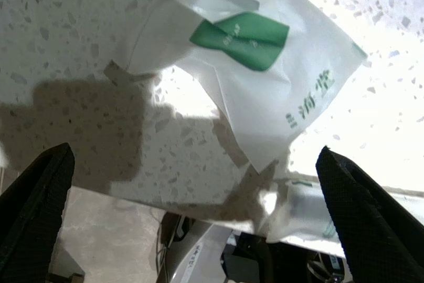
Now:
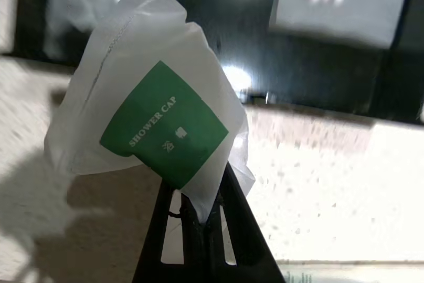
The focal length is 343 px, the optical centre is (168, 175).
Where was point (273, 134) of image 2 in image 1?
[376, 0]
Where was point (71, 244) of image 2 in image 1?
[59, 122]
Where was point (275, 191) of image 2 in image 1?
[353, 87]
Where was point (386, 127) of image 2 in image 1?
out of view
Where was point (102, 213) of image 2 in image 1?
[106, 84]
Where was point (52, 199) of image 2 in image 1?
[36, 52]
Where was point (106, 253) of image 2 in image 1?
[107, 141]
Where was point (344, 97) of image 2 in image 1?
out of view
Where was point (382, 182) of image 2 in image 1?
out of view
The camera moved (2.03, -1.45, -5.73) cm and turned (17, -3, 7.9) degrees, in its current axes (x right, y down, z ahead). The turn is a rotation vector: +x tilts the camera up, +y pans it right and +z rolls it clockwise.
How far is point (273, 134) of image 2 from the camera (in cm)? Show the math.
Same point in image 1: (376, 0)
Lens distortion: small
Corrected for the turn = (376, 0) rotated by (-17, 3, -7.9) degrees = (359, 86)
Parallax in x = 359 - 273 = 86 px
Pixels from centre = 359 - 168 = 191 px
Depth = (focal length * move right - pixels from centre * move ahead) / parallax = (343 * 2.03 - 191 * (-5.73)) / 86 = (696.29 - (-1094.43)) / 86 = 1790.72 / 86 = 20.8 cm
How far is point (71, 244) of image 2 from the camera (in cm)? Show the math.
Same point in image 1: (59, 122)
Lens distortion: small
Corrected for the turn = (59, 122) rotated by (-17, 3, -7.9) degrees = (79, 238)
Parallax in x = 79 - 71 = 8 px, too small to triangulate
Depth by eye: about 21.5 cm
